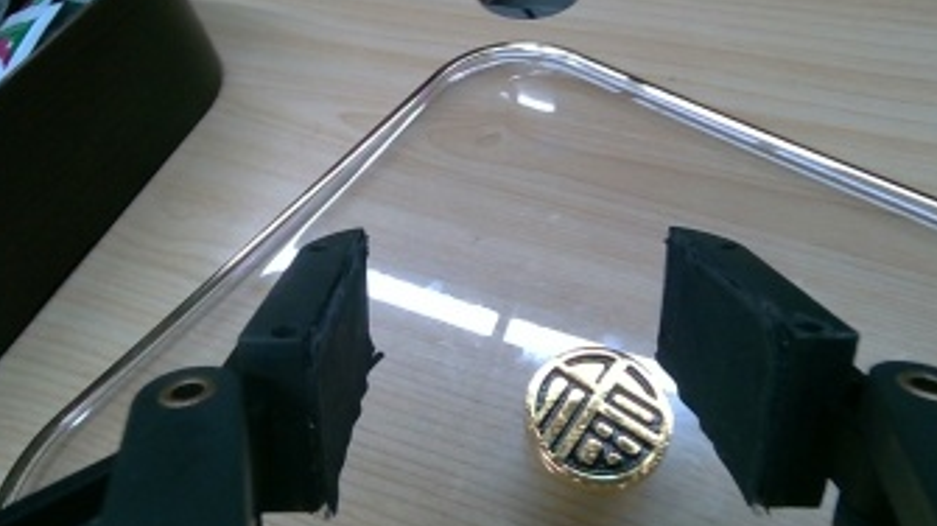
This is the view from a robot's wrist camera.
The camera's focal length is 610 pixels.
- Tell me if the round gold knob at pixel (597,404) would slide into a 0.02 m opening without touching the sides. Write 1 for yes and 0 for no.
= 0
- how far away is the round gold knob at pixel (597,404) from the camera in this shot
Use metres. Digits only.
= 0.161
